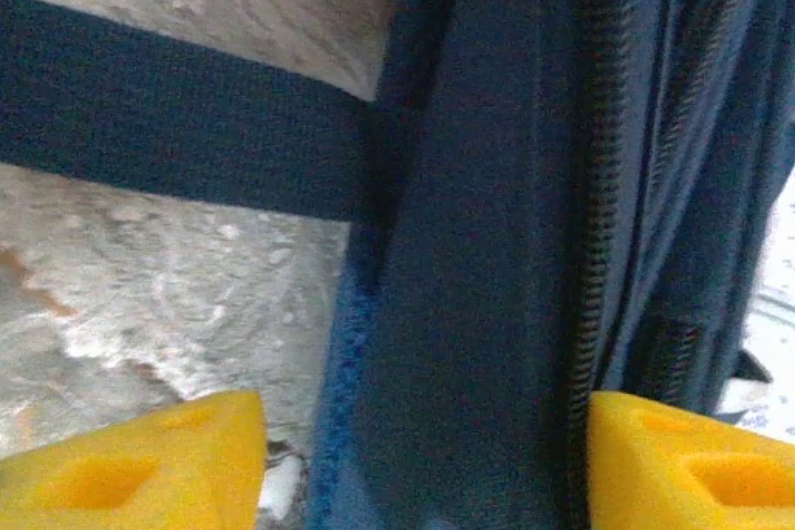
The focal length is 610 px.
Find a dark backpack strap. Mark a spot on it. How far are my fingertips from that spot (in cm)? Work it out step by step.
Where the fingertips would meet: at (415, 421), depth: about 9.3 cm
Dark backpack strap: at (130, 121), depth: about 9.6 cm
Forward = object depth - fingertip depth = 9.6 - 9.3 = 0.3 cm
Right of the fingertips: about -4.5 cm
Down from the fingertips: about -4.6 cm
Straight-line distance = sqrt(forward^2 + right^2 + down^2) = sqrt(0.3^2 + (-4.5)^2 + (-4.6)^2) = 6.4 cm
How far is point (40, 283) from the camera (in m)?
0.102
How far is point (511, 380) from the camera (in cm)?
8.6
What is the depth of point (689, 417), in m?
0.079
